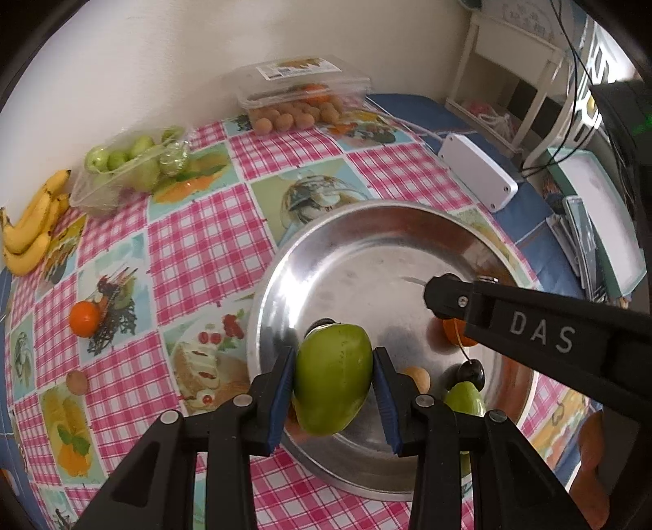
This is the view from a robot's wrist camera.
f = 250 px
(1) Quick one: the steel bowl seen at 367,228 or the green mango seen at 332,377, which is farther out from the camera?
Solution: steel bowl
